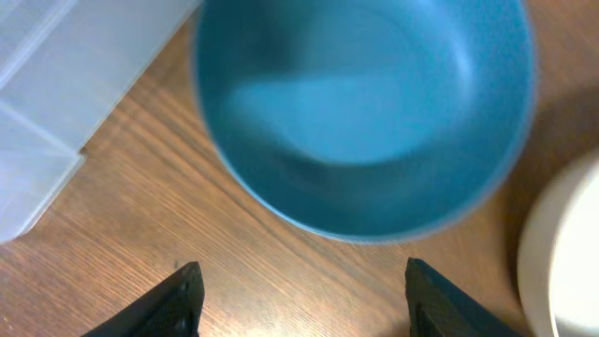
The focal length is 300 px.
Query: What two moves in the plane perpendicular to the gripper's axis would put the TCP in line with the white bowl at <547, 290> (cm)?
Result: 15.6 cm to the right, 7.6 cm down
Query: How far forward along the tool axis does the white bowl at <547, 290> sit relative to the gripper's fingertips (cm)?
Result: 6.8 cm
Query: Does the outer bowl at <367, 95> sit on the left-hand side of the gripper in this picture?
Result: no
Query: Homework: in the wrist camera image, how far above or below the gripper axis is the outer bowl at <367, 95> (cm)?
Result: 2.7 cm up
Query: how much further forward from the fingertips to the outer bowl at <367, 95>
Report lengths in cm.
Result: 15.3 cm
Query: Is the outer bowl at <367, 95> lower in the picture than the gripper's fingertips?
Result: no
